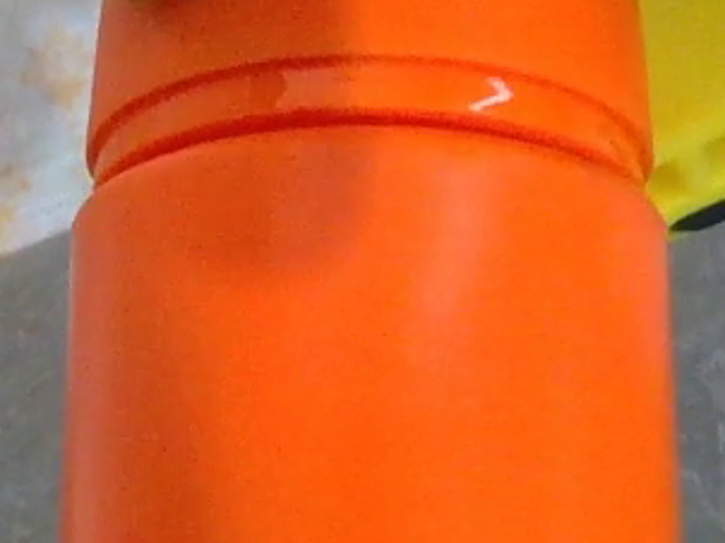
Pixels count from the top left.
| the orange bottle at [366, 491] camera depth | 2.3in |
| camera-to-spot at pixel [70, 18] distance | 23.3in |
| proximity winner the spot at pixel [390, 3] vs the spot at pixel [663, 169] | The spot at pixel [390, 3] |
